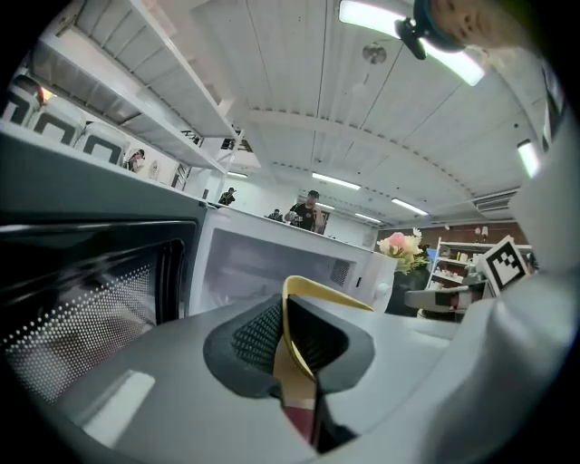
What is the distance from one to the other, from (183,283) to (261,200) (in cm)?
439.4

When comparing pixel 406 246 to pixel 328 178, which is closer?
pixel 406 246

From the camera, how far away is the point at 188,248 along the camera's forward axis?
0.13 meters

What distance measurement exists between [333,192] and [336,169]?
86.6 cm

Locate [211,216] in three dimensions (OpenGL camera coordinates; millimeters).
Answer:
(-100, 18, -167)

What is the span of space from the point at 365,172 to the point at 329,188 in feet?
4.16

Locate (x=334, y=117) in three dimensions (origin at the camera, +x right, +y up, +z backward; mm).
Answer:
(732, 1735, -1704)

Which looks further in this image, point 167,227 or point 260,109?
point 260,109

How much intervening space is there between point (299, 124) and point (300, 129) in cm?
36.6

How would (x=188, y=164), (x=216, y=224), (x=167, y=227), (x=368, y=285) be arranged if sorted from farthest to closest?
(x=188, y=164) > (x=368, y=285) > (x=216, y=224) > (x=167, y=227)

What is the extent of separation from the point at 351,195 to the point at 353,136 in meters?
2.31

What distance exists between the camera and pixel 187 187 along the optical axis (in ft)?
4.61

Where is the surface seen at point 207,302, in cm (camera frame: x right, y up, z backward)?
(-16.9, -15.6, -24.8)

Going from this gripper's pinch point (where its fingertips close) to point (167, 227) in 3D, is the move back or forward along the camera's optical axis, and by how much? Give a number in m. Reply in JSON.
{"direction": "back", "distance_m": 0.025}

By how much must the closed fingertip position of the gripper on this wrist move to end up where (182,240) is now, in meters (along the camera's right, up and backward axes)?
(-0.111, 0.042, -0.005)

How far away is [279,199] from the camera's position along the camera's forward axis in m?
4.33

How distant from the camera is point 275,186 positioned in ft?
14.24

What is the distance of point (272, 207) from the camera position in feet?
14.25

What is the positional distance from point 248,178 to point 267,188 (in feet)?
2.43

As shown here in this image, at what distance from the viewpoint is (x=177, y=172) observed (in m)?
2.57

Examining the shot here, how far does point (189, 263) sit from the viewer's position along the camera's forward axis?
140 millimetres

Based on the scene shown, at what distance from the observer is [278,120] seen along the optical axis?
192.5cm

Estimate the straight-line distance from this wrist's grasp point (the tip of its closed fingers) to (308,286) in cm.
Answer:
4.6

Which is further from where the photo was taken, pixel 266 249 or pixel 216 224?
pixel 266 249

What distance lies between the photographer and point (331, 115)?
5.557ft

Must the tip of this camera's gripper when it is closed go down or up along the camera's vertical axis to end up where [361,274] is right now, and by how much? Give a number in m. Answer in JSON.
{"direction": "down", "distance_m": 0.048}

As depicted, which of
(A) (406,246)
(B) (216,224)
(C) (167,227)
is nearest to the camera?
(C) (167,227)
